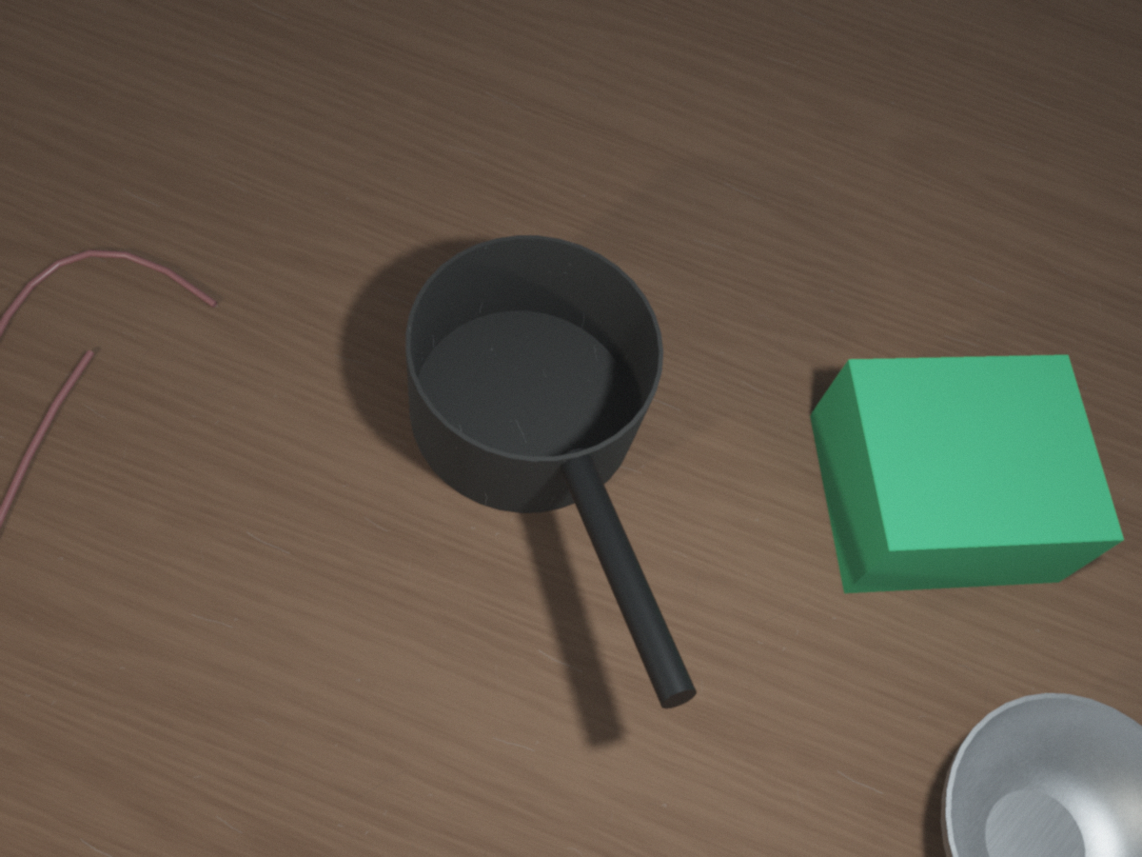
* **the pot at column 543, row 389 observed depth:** 876 mm
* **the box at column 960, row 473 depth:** 790 mm
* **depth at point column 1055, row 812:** 787 mm
